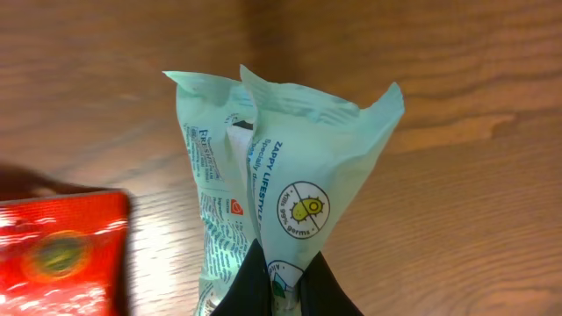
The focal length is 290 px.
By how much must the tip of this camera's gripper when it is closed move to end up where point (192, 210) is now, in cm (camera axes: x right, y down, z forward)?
(-6.2, 0.4, 11.3)

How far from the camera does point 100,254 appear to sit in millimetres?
182

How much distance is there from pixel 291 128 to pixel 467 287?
30.3 centimetres

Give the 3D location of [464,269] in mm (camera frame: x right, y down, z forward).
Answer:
(178, 108, 269)

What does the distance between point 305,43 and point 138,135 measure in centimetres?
12.9

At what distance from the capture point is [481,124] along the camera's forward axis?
0.235 metres

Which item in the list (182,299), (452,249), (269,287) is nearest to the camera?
(269,287)

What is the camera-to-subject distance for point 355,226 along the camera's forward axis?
0.236 meters

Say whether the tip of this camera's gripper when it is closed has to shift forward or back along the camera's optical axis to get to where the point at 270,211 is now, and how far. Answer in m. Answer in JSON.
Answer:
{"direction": "back", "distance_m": 0.024}

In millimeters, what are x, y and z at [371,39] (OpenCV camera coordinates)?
(67, -83, 202)

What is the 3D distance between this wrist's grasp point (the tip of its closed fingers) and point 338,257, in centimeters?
16.2

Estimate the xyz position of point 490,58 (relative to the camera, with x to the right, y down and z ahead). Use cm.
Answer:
(16.7, -7.8, 22.2)

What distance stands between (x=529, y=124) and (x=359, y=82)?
16.4 centimetres

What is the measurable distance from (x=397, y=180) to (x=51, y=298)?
0.252 m

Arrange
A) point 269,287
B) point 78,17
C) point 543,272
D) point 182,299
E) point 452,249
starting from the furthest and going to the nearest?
point 543,272 > point 452,249 > point 182,299 > point 78,17 > point 269,287

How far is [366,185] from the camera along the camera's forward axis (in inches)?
9.00

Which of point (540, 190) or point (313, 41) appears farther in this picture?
point (540, 190)

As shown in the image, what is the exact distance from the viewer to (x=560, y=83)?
0.239 metres

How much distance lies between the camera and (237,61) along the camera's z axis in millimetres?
189

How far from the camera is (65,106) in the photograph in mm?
177

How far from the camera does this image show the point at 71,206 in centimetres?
18.2

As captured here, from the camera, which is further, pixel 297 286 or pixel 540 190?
pixel 540 190

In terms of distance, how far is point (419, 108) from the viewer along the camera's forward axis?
0.727 ft

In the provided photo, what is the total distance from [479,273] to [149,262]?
30.0cm

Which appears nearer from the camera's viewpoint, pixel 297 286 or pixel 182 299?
pixel 297 286

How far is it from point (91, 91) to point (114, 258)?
10.9 cm

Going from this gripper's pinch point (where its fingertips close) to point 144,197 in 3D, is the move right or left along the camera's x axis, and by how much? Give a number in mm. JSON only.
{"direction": "left", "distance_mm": 94}
